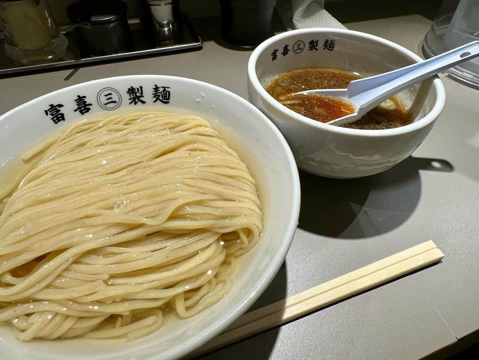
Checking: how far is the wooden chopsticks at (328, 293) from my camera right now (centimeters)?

23.8 cm

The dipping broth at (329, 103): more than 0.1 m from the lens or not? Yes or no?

yes

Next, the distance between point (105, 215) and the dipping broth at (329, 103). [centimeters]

17.4 cm

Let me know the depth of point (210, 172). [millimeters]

255 mm

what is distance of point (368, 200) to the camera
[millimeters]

291 mm

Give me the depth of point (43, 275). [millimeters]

215 mm

